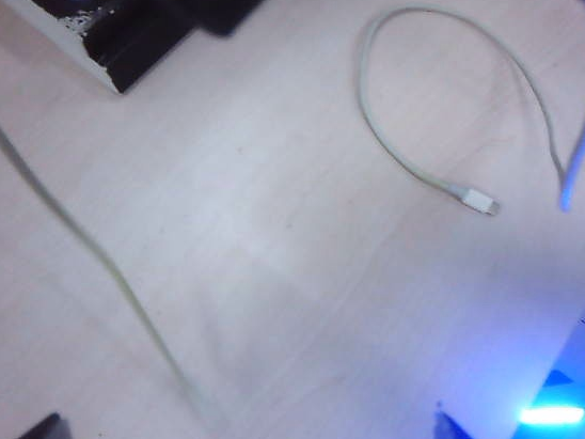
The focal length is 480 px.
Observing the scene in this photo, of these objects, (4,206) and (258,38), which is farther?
(258,38)

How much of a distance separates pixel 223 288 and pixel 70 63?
0.19 meters

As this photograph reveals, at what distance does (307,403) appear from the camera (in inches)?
10.88

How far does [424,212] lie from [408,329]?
7.7 cm

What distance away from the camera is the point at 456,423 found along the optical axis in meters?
0.28

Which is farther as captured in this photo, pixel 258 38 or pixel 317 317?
pixel 258 38

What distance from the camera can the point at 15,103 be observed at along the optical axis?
1.061ft

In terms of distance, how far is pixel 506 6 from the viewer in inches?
14.66

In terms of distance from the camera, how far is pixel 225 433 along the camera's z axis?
269 mm

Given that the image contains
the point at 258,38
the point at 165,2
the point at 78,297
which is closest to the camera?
the point at 78,297

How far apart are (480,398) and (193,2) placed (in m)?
0.31

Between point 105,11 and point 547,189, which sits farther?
point 547,189

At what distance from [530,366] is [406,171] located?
142 millimetres

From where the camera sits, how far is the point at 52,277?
0.29 meters

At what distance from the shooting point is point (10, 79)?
328 millimetres

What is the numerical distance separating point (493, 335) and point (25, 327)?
277 millimetres

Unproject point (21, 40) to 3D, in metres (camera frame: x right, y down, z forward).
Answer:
(-0.185, -0.123, 0.338)

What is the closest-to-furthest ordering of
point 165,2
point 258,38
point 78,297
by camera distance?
point 78,297 → point 165,2 → point 258,38

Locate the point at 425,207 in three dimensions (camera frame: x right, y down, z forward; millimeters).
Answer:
(87, -8, 318)

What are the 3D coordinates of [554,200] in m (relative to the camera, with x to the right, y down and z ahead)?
(0.175, -0.013, 0.325)

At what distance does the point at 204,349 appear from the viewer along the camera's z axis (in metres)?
0.28

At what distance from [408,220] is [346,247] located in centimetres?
4.5

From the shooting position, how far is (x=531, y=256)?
0.31m
